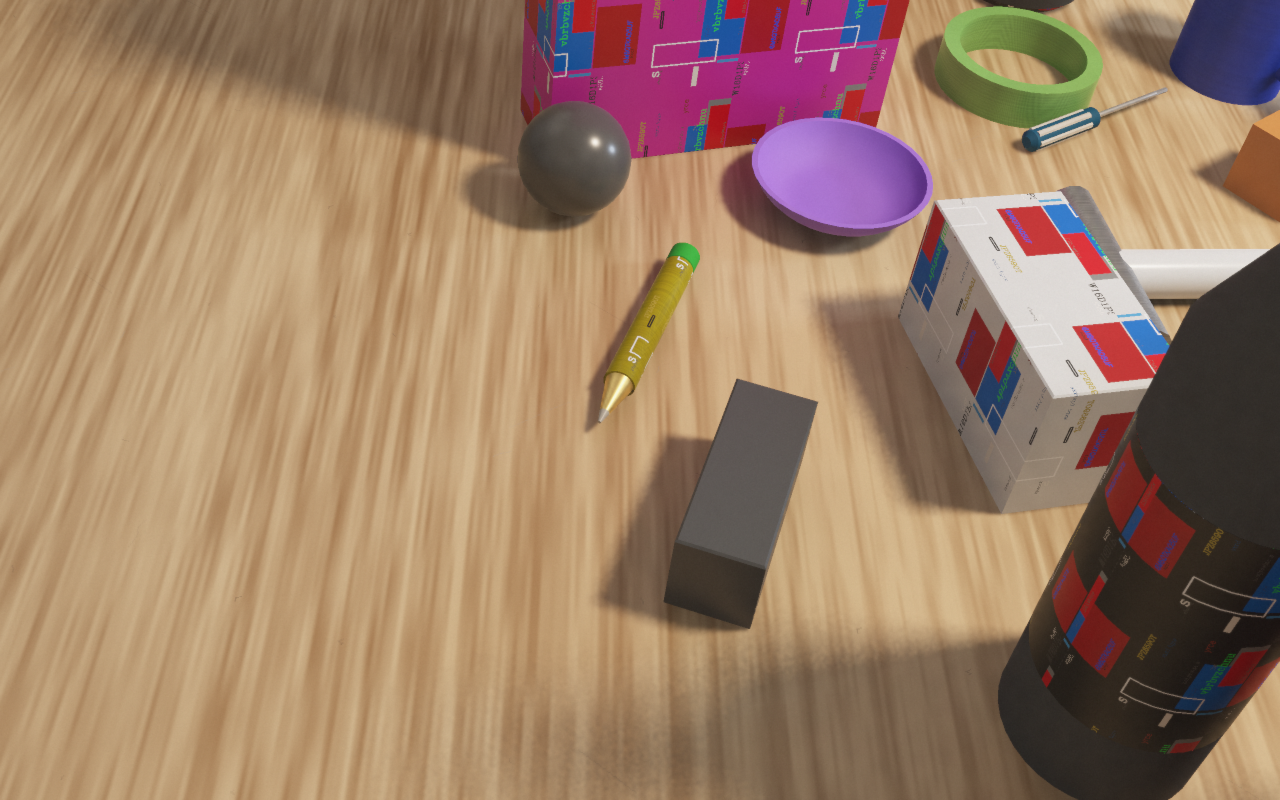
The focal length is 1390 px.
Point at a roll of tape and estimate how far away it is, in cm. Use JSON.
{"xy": [1022, 39], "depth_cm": 85.7}
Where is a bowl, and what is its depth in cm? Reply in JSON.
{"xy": [841, 176], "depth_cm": 74.7}
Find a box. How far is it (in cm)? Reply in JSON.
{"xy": [1029, 343], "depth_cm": 56.3}
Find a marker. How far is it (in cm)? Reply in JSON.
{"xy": [648, 327], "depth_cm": 63.2}
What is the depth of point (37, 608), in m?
0.514
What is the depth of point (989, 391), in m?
0.592
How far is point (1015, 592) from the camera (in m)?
0.565
